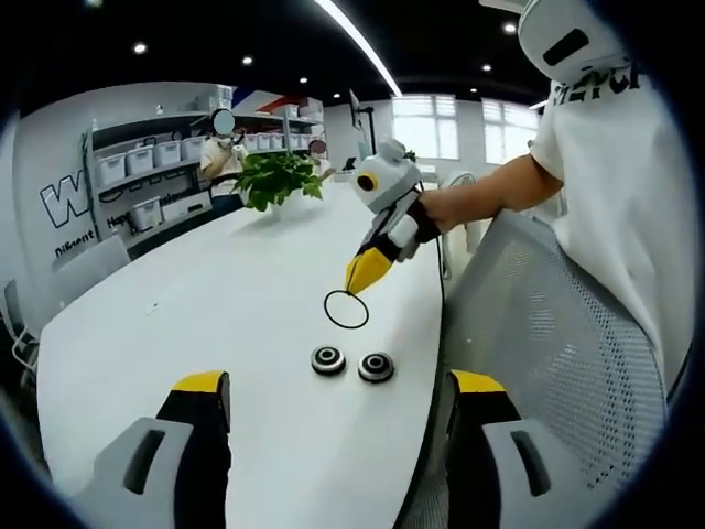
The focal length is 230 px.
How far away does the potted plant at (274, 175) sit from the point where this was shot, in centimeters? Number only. 82.0
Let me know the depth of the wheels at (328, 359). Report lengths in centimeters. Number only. 26.6
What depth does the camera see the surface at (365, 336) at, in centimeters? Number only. 32.7
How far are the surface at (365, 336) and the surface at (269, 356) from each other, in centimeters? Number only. 14.0
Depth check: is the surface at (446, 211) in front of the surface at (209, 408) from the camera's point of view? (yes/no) No
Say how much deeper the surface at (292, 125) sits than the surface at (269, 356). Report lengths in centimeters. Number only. 333.5
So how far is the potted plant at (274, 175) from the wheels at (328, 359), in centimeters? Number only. 76.9
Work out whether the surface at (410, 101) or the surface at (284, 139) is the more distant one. surface at (410, 101)
